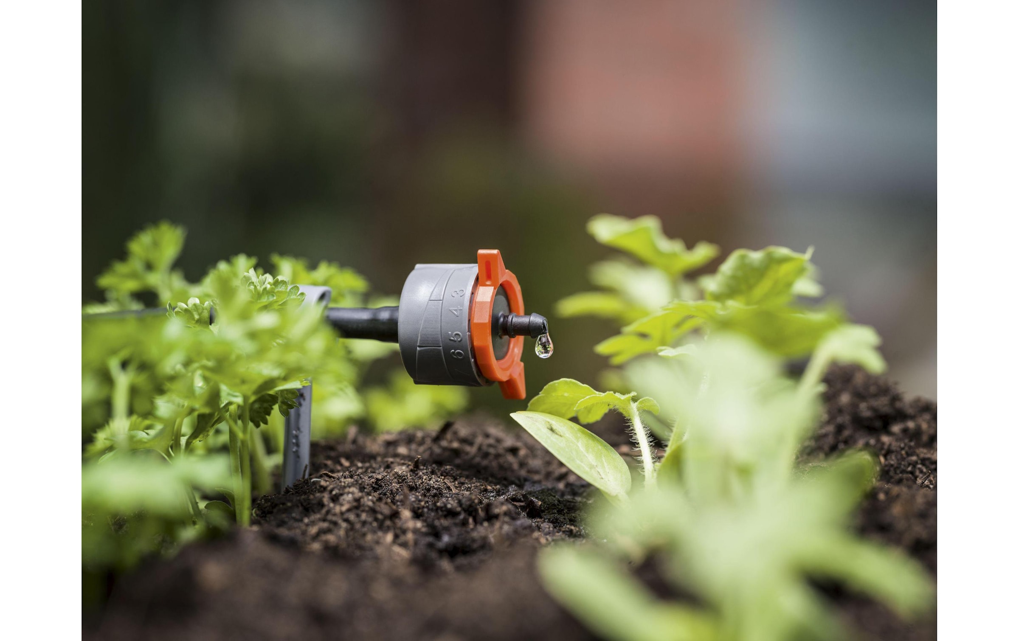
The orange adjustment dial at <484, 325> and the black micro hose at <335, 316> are 3.2 centimetres apart.
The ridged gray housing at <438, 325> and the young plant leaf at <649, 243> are 6.8 centimetres apart.
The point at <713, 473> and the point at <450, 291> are 6.0 centimetres apart.
